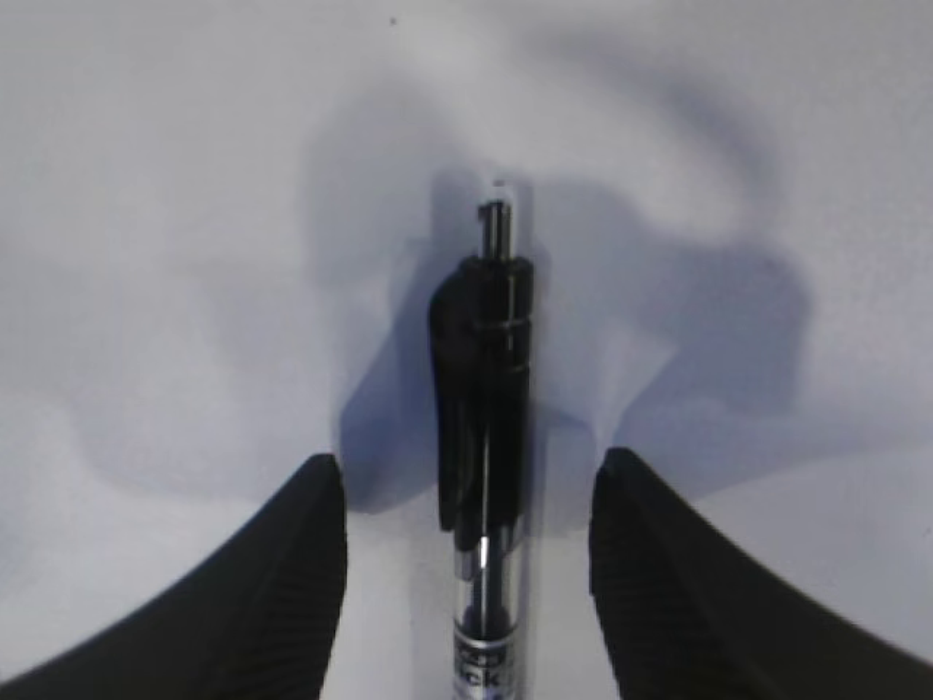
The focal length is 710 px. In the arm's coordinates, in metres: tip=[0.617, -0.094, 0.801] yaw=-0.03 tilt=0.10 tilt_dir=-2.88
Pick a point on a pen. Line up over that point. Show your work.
Pen: pixel (487, 439)
Going straight down, the gripper lands at: (461, 472)
Offset right in the picture ≈ 0.005 m
Offset up in the picture ≈ 0.011 m
Picture right, in the arm's axes = (cos(yaw), sin(yaw)) = (cos(-0.03), sin(-0.03)) = (1.000, -0.030)
Picture up, in the arm's axes = (-sin(yaw), cos(yaw)) = (0.030, 1.000)
Move = offset right × picture right + offset up × picture up = 0.005 × (1.000, -0.030) + 0.011 × (0.030, 1.000) = (0.005, 0.011) m
New position = tip + move = (0.617, -0.094) + (0.005, 0.011) = (0.622, -0.083) m
Distance to move = √(0.005² + 0.011²) = 0.012 m
Lined up before the move (within 0.02 m)? 0.012 < 0.02, so yes
